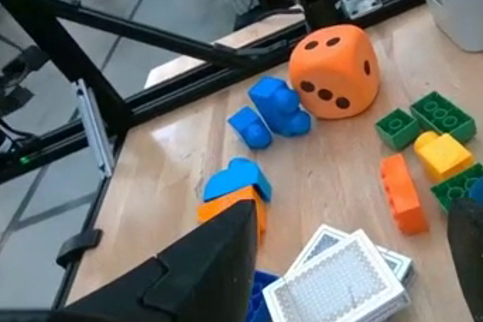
If you sort the small green brick seen at (441, 116) and the orange die seen at (335, 72) by x ascending, which is at index 0, the orange die seen at (335, 72) or the small green brick seen at (441, 116)? the orange die
If the small green brick seen at (441, 116) had been mistakenly moved to exactly where the orange die seen at (335, 72) is, which way would it need to go back in the image, right or left? right
